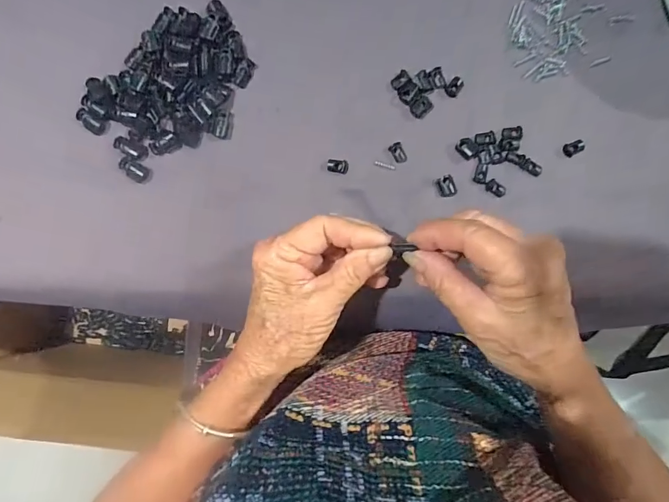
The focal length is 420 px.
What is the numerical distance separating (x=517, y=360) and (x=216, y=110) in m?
0.26

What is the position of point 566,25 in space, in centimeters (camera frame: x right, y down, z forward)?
(17.1, -16.6, 31.2)

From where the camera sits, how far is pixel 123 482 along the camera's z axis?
266 mm

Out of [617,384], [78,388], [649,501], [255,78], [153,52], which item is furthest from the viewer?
[617,384]

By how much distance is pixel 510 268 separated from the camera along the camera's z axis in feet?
0.71

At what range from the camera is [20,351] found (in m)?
0.70

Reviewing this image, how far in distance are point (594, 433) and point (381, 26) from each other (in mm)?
626

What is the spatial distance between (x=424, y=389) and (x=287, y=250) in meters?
0.15

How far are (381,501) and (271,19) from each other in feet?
2.19

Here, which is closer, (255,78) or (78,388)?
(78,388)

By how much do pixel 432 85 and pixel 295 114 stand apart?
0.44m

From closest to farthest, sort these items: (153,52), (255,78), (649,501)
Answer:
(649,501) < (153,52) < (255,78)

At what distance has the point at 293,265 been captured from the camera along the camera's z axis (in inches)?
10.01

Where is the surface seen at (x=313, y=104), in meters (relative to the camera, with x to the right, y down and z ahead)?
(-0.035, -0.246, 0.712)

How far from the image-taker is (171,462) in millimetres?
263

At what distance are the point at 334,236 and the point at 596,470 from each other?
208mm

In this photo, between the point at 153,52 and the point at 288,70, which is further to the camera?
the point at 288,70

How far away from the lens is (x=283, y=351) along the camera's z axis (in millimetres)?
255

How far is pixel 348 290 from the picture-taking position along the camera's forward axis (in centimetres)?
26.2

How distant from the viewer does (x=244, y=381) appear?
0.26 meters

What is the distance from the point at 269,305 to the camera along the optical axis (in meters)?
0.25

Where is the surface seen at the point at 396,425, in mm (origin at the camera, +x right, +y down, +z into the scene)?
(40, 111, 271)

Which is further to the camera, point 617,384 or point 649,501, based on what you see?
point 617,384
